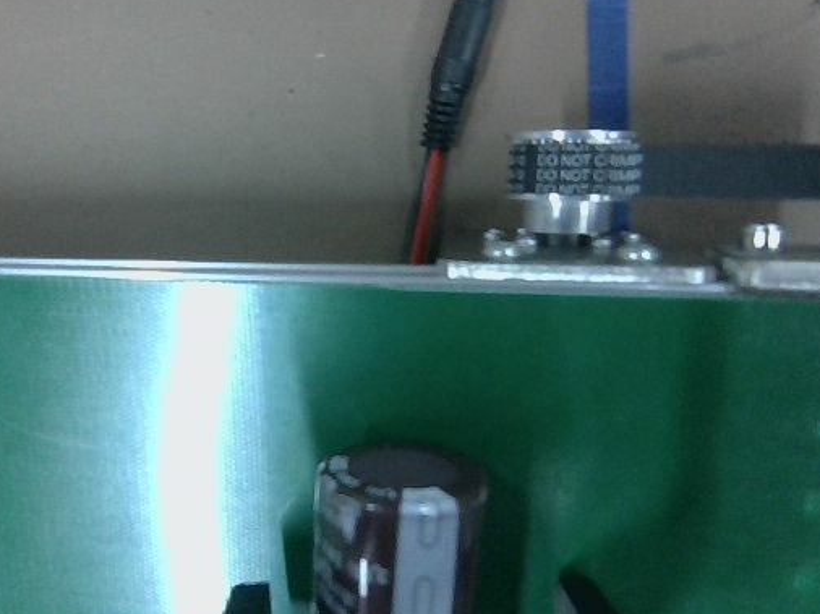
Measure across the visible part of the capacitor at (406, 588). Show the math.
True size ≈ 2.9 cm
Endpoints: (314, 587), (471, 589)
Apparent size = √((471 - 314)² + (589 - 587)²) = 157 px
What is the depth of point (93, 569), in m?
0.168
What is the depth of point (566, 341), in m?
0.137
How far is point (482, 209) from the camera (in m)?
0.203
